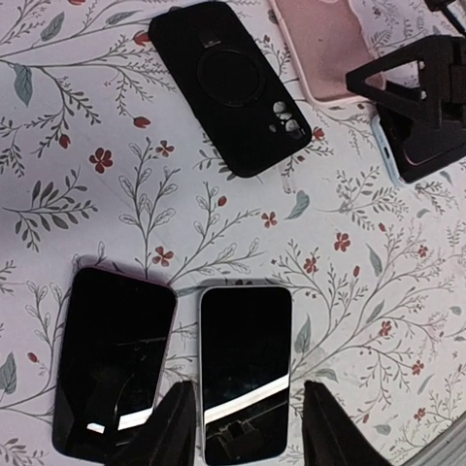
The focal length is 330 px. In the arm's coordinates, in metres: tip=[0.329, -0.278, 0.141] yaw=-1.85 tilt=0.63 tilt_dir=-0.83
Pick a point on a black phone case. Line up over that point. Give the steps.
Black phone case: pixel (241, 102)
Going straight down, the gripper lands at: (179, 318)
Error right in the image ≈ 0.040 m
Error up in the image ≈ 0.156 m
Image right, in the arm's axes = (cos(yaw), sin(yaw)) = (cos(-1.85), sin(-1.85)) = (-0.276, -0.961)
Image up, in the arm's axes = (-sin(yaw), cos(yaw)) = (0.961, -0.276)
Move = error right · image right + error up · image up = 0.040 · (-0.276, -0.961) + 0.156 · (0.961, -0.276) = (0.139, -0.081) m
Goal = tip + move = (0.329, -0.278) + (0.139, -0.081) = (0.468, -0.359) m
Length of the move = √(0.139² + (-0.081)²) = 0.161 m
Lined up before moving (within 0.02 m)? 0.161 ≥ 0.02, so no
